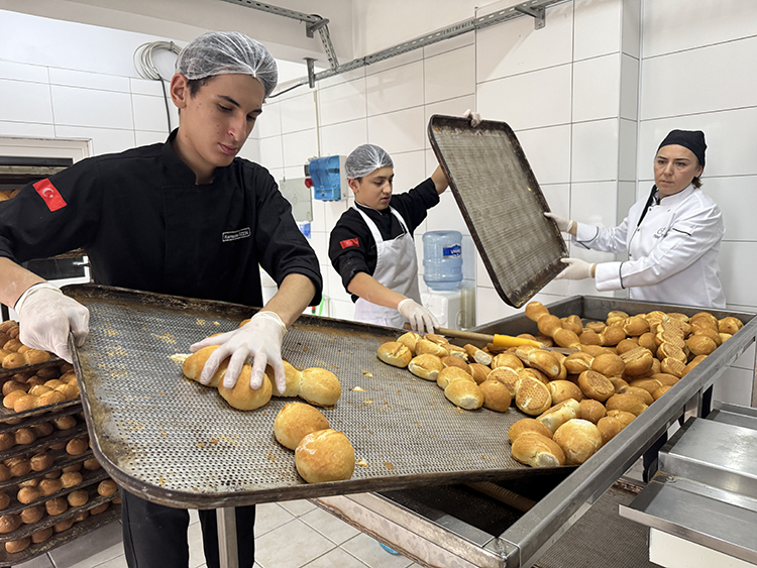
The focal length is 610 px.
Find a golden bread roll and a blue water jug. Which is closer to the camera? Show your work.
Golden bread roll: at (325, 457), depth ~ 93.2 cm
Blue water jug: at (442, 259), depth ~ 362.8 cm
Depths: 93.2 < 362.8
Closer to the camera: golden bread roll
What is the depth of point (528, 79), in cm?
293.5
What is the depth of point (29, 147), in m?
3.847
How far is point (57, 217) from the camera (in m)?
1.459
